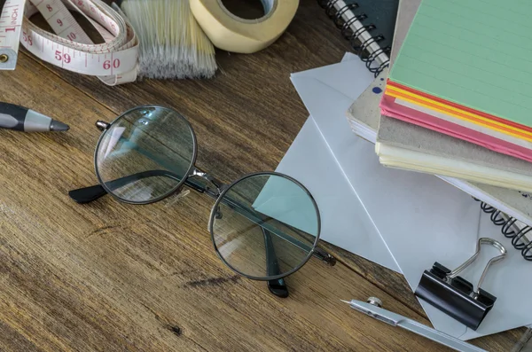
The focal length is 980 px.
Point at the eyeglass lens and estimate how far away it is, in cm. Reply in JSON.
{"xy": [265, 226], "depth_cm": 45.3}
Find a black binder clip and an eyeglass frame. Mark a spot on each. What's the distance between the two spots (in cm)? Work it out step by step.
Black binder clip: pixel (459, 289), depth: about 44.3 cm
Eyeglass frame: pixel (217, 198), depth: about 45.8 cm
Difference in the image plane: about 11.7 cm
Depth difference = 45.8 - 44.3 = 1.5 cm
Straight-line distance = sqrt(difference in the image plane^2 + depth difference^2) = sqrt(11.7^2 + 1.5^2) = 11.8 cm
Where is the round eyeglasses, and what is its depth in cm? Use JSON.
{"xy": [239, 209], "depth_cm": 45.5}
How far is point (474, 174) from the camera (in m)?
0.436
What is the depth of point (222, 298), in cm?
44.2
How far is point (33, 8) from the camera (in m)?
0.495
